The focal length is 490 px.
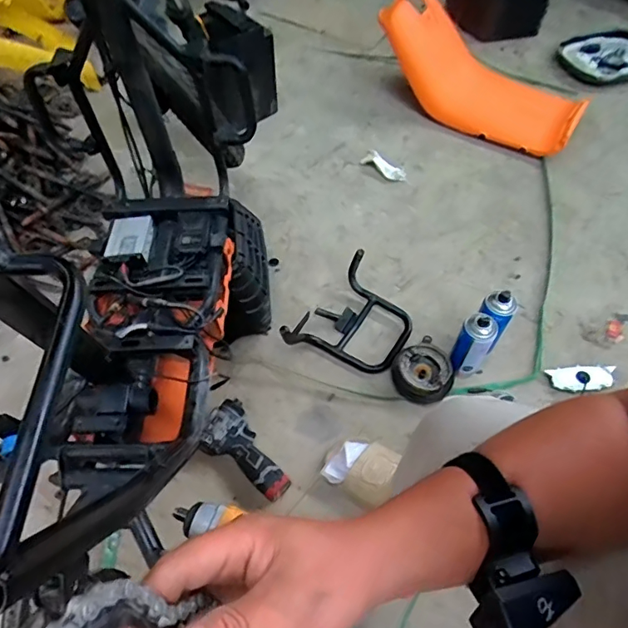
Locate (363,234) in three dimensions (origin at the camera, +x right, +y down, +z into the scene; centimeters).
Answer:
(11.8, -18.8, 118.3)

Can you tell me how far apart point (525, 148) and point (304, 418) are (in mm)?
889

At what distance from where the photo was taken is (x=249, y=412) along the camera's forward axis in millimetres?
974

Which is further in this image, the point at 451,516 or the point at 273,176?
the point at 273,176

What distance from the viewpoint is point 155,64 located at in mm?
873

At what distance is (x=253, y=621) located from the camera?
22.6 centimetres

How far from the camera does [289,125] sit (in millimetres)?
1374

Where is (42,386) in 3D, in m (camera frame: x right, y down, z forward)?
(-0.191, 0.051, 0.350)

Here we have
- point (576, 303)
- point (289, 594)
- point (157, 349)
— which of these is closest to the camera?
point (289, 594)

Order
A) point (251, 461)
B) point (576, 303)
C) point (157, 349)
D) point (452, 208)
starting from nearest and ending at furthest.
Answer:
1. point (157, 349)
2. point (251, 461)
3. point (576, 303)
4. point (452, 208)

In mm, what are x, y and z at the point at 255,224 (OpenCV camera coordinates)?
(-120, -185, 1032)

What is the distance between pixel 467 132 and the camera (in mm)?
1269

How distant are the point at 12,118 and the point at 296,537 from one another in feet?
4.164

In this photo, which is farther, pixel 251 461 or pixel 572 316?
pixel 572 316

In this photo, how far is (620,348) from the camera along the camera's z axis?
3.412ft

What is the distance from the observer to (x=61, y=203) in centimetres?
124.0

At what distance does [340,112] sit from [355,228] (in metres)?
0.395

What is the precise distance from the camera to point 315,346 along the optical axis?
41.35 inches

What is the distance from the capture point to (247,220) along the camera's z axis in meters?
0.989

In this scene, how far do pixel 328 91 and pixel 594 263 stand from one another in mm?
839

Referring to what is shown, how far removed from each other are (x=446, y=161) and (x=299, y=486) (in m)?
0.860

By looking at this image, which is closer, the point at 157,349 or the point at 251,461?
the point at 157,349

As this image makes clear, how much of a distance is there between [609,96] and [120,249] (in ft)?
4.360
